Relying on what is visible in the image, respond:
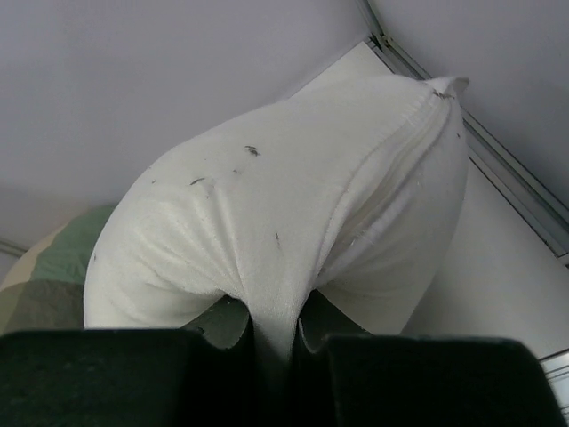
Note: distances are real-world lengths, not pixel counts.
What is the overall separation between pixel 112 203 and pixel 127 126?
10.73 inches

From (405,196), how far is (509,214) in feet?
1.295

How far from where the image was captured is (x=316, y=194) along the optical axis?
108mm

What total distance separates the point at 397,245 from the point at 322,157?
45 mm

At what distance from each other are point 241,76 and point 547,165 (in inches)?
25.19

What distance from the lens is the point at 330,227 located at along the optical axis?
0.334ft

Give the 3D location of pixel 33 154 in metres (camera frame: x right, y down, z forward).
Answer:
(-0.619, -0.162, 0.850)

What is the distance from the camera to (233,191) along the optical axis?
10.7 centimetres

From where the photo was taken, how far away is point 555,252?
398 millimetres

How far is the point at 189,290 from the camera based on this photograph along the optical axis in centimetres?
10.5

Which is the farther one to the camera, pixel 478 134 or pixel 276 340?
pixel 478 134

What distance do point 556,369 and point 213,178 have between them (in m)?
0.413

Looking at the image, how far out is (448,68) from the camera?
1.831 feet

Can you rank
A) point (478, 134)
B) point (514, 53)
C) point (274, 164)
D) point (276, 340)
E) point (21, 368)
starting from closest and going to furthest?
point (21, 368) < point (276, 340) < point (274, 164) < point (514, 53) < point (478, 134)

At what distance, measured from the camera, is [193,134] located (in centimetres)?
90.3

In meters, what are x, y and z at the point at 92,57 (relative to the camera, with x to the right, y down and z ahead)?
(-0.400, -0.341, 0.717)

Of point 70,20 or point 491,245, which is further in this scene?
point 70,20

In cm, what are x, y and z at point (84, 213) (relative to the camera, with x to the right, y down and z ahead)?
(-56.4, -1.5, 98.3)

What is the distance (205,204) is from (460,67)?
1.810 ft

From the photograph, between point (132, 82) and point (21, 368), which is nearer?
point (21, 368)

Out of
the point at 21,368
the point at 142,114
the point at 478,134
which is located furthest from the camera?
the point at 142,114

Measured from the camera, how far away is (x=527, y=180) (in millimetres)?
481

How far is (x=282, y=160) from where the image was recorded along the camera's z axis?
0.382ft
